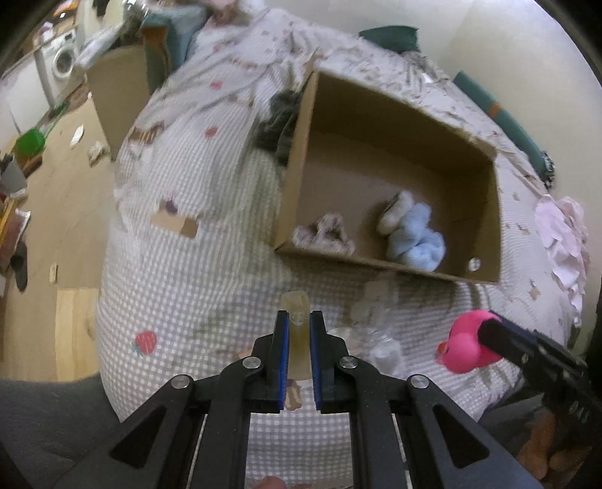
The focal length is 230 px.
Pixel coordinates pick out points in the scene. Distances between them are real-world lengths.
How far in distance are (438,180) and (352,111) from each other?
194mm

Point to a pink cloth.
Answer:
[566, 241]

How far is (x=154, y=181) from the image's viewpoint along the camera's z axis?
0.256m

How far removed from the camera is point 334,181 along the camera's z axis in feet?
0.944

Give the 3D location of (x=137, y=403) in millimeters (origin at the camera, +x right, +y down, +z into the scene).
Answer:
(-149, 142, 133)

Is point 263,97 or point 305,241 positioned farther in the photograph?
point 263,97

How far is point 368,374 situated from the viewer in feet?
0.228

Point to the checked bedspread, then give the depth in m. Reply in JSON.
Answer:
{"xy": [181, 271], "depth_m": 0.211}

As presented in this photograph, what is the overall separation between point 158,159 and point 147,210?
0.297 feet

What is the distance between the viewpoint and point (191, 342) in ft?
0.600

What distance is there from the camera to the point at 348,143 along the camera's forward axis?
0.982 ft

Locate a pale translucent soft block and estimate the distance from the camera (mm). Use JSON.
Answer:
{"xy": [298, 332], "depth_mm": 118}

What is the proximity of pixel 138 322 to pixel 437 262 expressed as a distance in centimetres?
34.3

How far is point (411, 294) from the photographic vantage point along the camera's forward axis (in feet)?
0.842

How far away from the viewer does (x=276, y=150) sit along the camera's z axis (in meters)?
0.310

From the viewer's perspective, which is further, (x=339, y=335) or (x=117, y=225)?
(x=117, y=225)

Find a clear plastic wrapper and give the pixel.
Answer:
(373, 332)

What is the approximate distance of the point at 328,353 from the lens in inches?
3.34

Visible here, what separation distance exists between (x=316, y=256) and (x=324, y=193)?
0.343ft

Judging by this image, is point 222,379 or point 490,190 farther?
point 490,190

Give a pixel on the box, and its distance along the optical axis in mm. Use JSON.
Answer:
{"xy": [487, 211], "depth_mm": 255}

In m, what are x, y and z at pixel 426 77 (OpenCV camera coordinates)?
(0.714, -0.962, 0.924)
